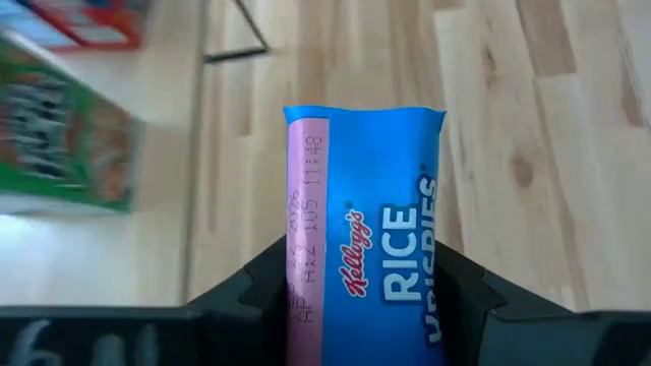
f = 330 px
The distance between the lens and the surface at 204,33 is 27 centimetres.
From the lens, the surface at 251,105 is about 41 centimetres away.
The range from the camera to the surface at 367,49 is 39 centimetres.
